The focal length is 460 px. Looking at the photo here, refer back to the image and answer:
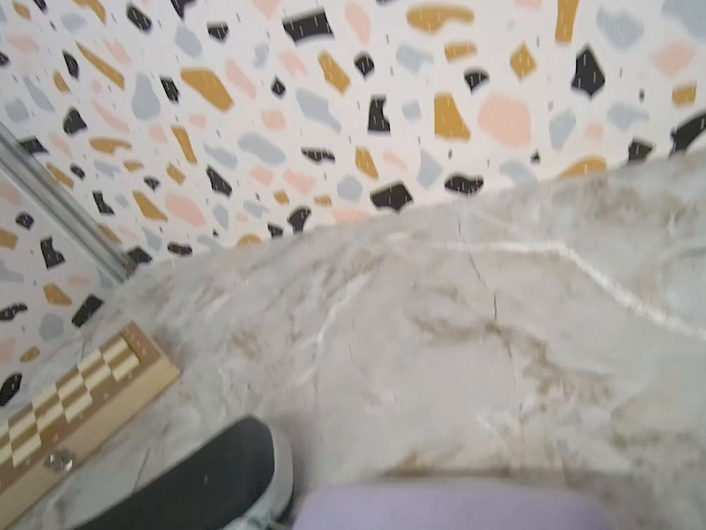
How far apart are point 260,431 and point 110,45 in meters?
0.497

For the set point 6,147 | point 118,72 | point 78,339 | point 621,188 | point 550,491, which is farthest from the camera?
point 6,147

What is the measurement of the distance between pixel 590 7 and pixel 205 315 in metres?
0.514

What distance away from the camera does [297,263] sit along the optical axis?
1.950 ft

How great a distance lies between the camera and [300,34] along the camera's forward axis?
533 millimetres

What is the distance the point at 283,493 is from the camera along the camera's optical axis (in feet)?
0.998

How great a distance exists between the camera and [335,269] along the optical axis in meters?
0.539

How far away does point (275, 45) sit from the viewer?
0.552 metres

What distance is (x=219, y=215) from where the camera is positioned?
74.5cm

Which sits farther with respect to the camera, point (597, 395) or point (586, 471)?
point (597, 395)

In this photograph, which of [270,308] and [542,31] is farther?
[270,308]

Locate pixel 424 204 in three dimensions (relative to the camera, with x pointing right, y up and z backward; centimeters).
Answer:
(9.5, 7.1, -59.4)

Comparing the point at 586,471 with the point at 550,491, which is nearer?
the point at 550,491

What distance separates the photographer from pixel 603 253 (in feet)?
1.151

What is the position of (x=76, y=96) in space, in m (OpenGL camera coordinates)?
(-0.337, 0.193, -0.706)

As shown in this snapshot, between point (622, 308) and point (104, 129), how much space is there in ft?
2.262

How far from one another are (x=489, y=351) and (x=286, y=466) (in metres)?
0.162

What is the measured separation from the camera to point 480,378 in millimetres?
318

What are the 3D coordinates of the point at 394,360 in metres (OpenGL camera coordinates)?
(0.035, -0.074, -0.381)

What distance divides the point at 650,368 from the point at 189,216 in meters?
0.677

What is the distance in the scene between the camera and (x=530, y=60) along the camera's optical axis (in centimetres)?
44.9

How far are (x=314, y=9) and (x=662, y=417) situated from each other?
47.4cm

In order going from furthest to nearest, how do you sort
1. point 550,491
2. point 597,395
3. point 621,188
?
point 621,188 → point 597,395 → point 550,491
